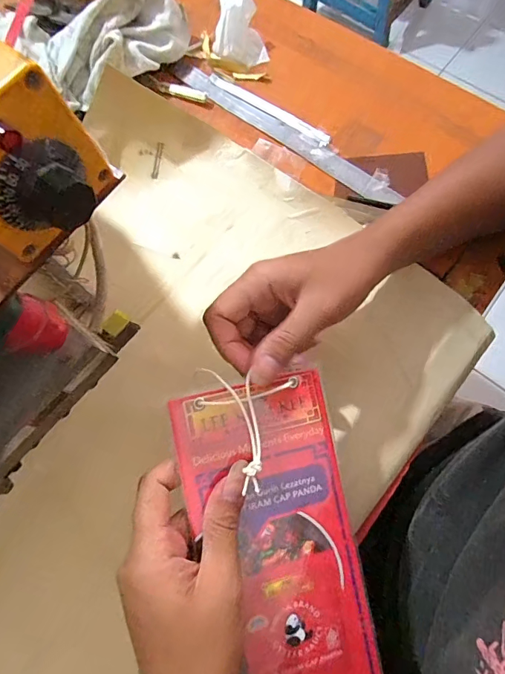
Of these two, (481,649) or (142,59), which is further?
(142,59)

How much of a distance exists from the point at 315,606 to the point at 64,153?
12.54 inches

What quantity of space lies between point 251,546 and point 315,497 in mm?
53

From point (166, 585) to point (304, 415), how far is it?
0.129 meters

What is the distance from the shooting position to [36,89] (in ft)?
0.616

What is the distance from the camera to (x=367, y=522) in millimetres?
360

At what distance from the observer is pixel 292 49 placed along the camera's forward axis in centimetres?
50.3

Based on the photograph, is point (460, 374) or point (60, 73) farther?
point (60, 73)

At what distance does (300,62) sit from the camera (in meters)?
0.493

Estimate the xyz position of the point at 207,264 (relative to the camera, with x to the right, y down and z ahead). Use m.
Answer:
(-0.044, -0.077, 0.436)

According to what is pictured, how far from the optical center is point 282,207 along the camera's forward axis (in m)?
0.428

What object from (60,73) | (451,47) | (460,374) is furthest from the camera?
(451,47)

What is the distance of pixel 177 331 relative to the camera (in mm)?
421

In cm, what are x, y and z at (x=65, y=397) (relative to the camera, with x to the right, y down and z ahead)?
(-13.1, 4.2, 31.9)

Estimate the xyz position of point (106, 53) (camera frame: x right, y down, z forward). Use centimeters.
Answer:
(-15.4, -30.7, 45.2)

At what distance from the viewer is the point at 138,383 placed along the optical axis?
425 millimetres

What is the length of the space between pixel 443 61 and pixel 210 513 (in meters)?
1.741

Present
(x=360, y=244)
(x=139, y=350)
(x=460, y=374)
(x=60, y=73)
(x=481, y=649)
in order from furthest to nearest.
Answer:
1. (x=60, y=73)
2. (x=139, y=350)
3. (x=460, y=374)
4. (x=360, y=244)
5. (x=481, y=649)

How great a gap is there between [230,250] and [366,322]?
0.518 ft

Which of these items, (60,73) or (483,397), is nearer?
(60,73)

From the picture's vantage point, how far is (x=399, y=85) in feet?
1.480

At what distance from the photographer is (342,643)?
0.974ft

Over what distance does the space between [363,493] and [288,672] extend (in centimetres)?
13.4
